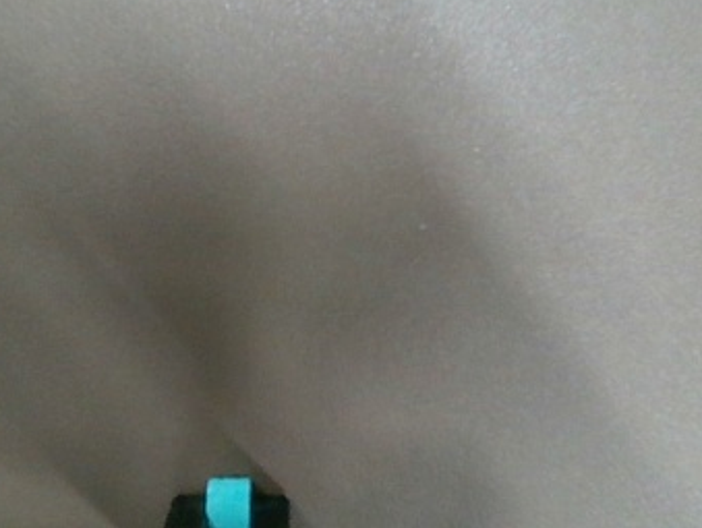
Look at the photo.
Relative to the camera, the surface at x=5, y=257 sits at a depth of 14.0 cm.
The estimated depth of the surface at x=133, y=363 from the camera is 14.7 cm.
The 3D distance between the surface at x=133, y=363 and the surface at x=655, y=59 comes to 10.7 cm.
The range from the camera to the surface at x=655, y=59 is 14.0 cm.
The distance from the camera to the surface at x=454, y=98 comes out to 13.9 cm.
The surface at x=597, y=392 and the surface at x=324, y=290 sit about 5.5 cm from each other.
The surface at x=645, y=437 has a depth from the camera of 15.9 cm.
